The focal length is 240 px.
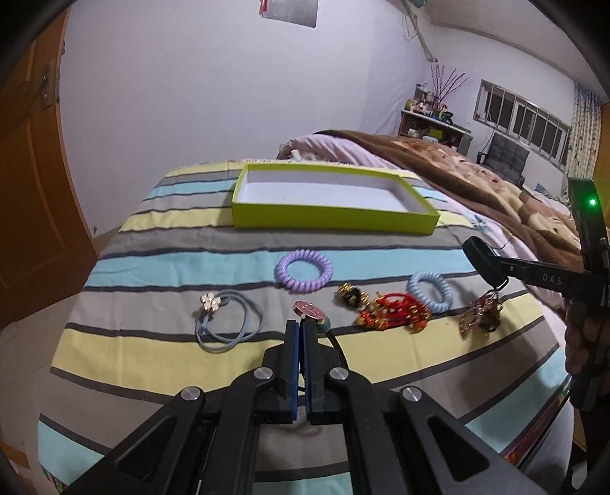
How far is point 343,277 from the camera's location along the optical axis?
0.749 ft

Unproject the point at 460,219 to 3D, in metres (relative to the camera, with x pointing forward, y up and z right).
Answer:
(0.358, 0.086, 0.294)

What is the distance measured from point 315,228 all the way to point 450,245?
20.0 cm

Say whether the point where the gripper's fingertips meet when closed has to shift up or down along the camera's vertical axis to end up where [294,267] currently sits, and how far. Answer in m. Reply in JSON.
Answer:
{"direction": "up", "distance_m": 0.033}

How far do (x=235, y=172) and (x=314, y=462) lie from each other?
1.480 ft

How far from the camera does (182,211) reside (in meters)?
0.296

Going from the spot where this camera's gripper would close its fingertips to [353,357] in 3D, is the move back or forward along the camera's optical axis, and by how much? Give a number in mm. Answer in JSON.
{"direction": "forward", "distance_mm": 34}

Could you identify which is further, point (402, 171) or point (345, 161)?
point (345, 161)

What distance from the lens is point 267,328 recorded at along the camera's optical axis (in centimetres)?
17.8

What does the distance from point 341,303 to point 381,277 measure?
59 millimetres

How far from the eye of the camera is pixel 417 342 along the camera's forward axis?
17.6cm

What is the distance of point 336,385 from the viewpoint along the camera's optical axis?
0.239 ft

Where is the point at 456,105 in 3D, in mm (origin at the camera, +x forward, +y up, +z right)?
(1707, 1780, 1705)

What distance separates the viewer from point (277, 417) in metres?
0.066

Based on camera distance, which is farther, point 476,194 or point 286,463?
point 476,194

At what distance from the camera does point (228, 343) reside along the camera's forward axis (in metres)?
0.164

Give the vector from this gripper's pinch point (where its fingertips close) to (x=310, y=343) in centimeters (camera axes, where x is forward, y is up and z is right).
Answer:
(-3.1, 0.0, 0.4)

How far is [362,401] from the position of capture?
0.206 ft

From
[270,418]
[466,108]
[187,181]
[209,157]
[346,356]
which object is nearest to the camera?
[270,418]

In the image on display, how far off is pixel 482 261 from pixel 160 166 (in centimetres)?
134.6

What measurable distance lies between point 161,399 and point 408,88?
2.877 m

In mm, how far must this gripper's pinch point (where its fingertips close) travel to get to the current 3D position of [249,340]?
59

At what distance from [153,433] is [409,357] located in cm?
17.9

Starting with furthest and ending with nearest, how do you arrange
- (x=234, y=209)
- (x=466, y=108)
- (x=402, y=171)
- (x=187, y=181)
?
(x=466, y=108) > (x=402, y=171) > (x=187, y=181) > (x=234, y=209)

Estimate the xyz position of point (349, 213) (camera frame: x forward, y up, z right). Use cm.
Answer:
(27.2, 6.3, 5.6)

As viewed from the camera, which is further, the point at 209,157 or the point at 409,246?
the point at 209,157

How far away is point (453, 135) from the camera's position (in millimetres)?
1799
